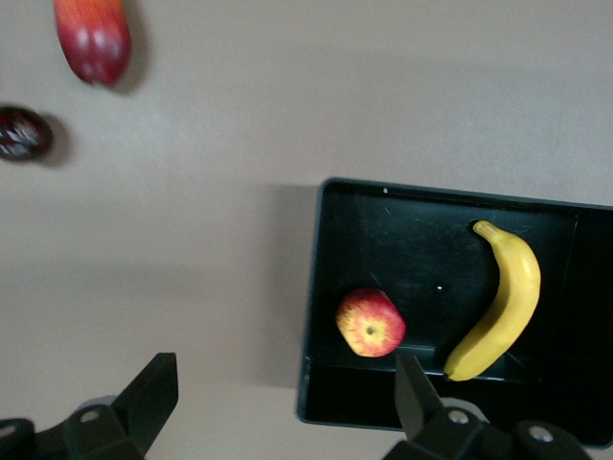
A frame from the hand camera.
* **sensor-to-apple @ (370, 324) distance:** 38.5 cm.
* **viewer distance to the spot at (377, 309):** 38.4 cm.
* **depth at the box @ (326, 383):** 42.8 cm.
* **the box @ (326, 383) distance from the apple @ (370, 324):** 10.0 cm.
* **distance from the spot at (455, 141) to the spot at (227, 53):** 27.3 cm.
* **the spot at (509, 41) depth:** 40.4 cm.
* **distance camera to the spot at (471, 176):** 42.8 cm.
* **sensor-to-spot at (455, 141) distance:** 42.1 cm.
